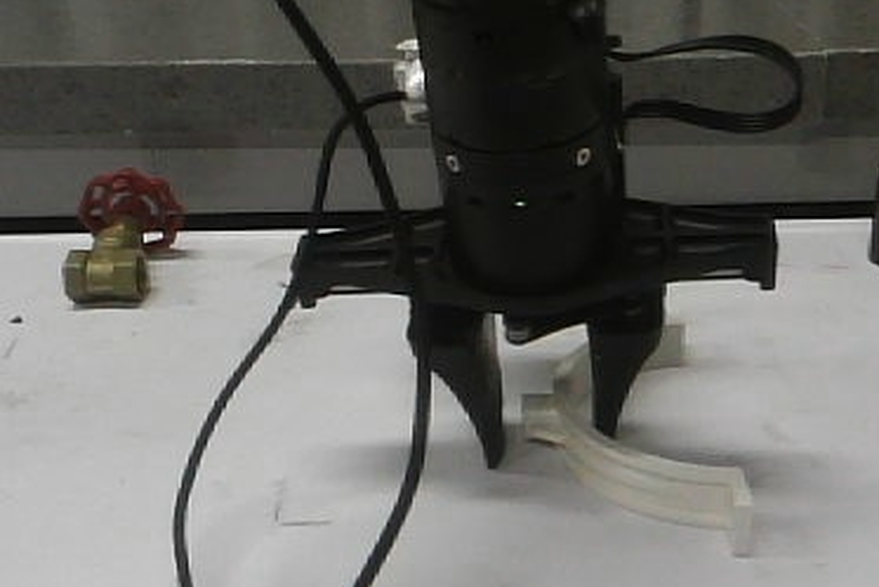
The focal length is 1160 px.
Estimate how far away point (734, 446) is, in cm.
44.4
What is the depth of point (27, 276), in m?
0.608
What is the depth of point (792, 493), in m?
0.415
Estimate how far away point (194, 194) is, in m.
0.656
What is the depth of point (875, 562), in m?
0.380
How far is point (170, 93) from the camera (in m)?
0.619
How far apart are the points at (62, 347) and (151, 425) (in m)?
0.094
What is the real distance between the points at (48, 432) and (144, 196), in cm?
17.3
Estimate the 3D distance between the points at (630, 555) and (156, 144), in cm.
39.3
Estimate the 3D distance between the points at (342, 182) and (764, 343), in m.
0.265
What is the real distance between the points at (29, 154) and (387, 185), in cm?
20.0
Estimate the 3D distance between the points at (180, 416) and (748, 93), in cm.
33.8
